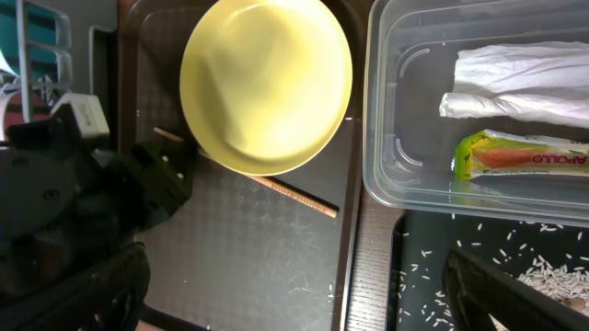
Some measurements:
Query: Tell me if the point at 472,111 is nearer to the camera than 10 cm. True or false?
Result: false
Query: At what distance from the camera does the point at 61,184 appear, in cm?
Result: 16 cm
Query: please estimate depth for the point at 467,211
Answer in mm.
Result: 244 mm
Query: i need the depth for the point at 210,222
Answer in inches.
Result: 14 in
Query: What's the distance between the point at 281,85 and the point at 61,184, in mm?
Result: 204 mm
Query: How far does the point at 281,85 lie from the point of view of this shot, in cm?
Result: 30 cm
